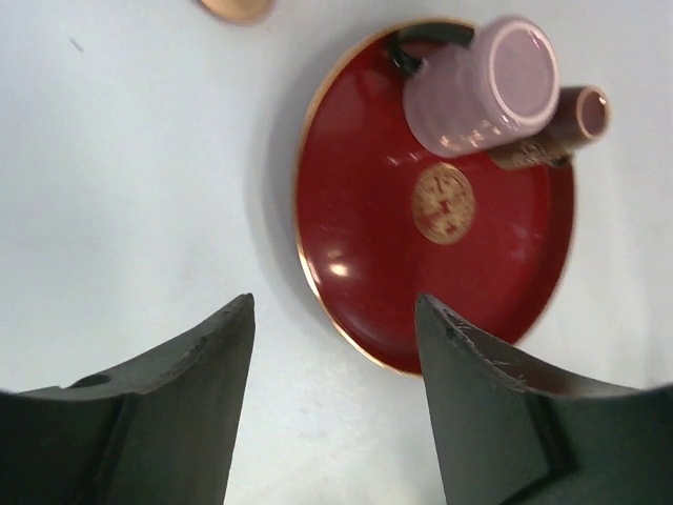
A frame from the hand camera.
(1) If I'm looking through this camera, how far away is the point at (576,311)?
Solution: 46.5 centimeters.
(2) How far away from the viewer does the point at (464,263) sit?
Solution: 38.5 centimeters.
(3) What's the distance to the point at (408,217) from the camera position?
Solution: 35.5 centimeters.
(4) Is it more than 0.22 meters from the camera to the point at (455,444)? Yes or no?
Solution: No.
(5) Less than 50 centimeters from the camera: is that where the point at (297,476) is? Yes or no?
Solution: Yes.
